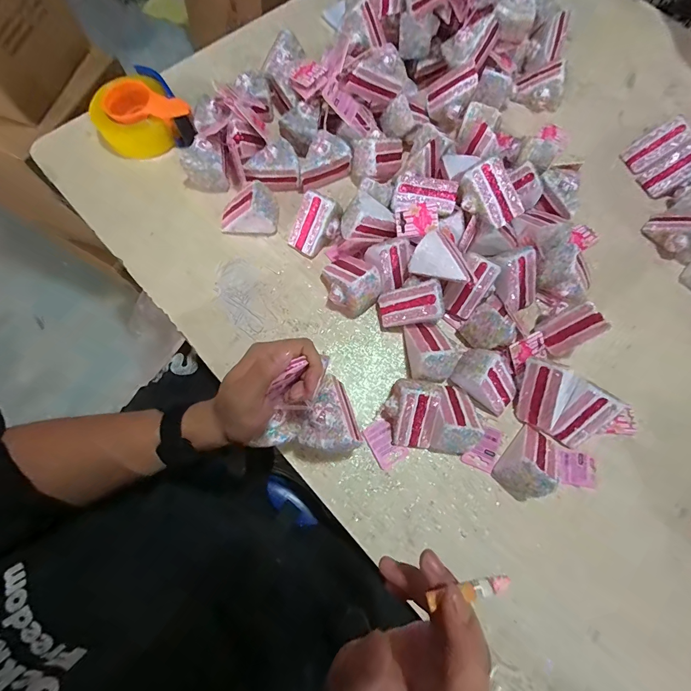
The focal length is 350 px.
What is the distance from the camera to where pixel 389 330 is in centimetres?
53.4

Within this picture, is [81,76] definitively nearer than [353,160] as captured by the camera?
No

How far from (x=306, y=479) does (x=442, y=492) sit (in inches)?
7.30

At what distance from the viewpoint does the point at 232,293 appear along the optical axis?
53.6 centimetres

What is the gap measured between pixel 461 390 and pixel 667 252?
0.437m

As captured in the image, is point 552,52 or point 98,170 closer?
point 98,170

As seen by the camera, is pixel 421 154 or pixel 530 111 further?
pixel 530 111

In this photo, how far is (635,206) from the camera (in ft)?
2.033

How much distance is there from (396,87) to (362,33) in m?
0.098

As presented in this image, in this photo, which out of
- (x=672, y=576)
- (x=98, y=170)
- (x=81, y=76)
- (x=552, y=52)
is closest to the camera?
(x=672, y=576)

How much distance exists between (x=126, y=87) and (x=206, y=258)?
30.9cm

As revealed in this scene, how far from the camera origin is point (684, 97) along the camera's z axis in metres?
0.701

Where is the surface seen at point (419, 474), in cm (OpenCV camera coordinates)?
(10.0, 17.6, 47.5)

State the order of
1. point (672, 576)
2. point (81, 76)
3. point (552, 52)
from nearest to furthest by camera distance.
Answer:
point (672, 576) → point (552, 52) → point (81, 76)

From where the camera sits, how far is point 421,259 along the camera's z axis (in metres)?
0.487

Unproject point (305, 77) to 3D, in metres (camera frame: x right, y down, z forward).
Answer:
(-0.065, -0.432, 0.561)

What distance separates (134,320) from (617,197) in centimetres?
109.0

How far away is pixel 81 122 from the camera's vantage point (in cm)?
61.6

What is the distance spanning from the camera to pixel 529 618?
44.2 centimetres

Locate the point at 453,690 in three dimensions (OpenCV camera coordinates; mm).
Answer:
(51, 164, 166)

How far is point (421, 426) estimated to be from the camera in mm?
463

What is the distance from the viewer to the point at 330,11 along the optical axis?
72.1 centimetres

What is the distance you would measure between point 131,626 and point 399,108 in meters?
0.759
